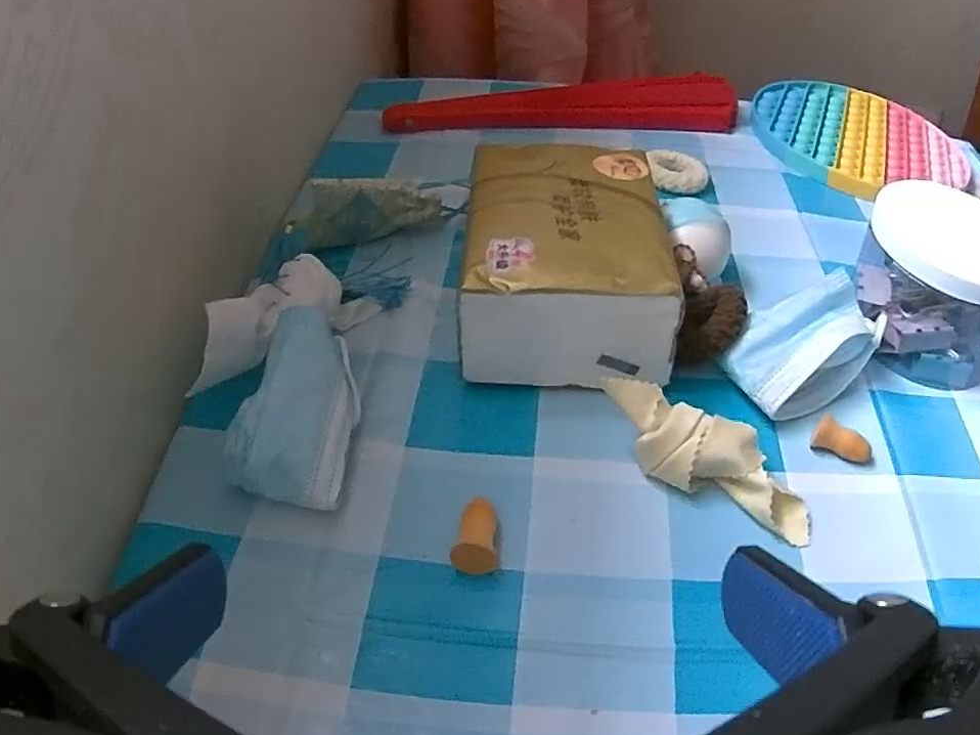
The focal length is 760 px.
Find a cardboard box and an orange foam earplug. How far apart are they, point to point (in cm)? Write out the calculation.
Cardboard box: at (572, 291), depth ≈ 31.5 cm
Orange foam earplug: at (475, 554), depth ≈ 27.7 cm
Gap across the image ≈ 10.9 cm
Depth gap = 31.5 - 27.7 = 3.8 cm
Total distance = √(gap across the image² + depth gap²) = √(10.9² + 3.8²) = 11.5 cm
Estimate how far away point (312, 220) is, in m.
0.416
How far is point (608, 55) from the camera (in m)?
0.767
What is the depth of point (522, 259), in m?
0.325
